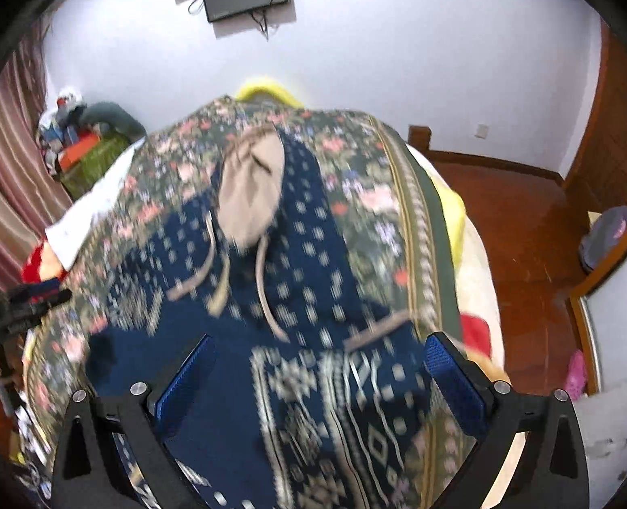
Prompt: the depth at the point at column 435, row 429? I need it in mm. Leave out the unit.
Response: 148

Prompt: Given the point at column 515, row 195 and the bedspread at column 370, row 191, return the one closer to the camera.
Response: bedspread at column 370, row 191

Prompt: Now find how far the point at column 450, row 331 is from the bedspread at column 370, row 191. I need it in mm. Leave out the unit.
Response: 219

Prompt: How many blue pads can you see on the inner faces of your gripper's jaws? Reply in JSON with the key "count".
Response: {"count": 2}

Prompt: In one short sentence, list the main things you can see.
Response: I can see a patterned navy garment on a floral bedspread, a pile of items by a curtain, a reddish-brown floor and my gripper's jaws.

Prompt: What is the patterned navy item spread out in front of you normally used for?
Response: Wearing as clothing

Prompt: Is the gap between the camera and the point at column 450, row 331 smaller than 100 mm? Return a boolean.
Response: false

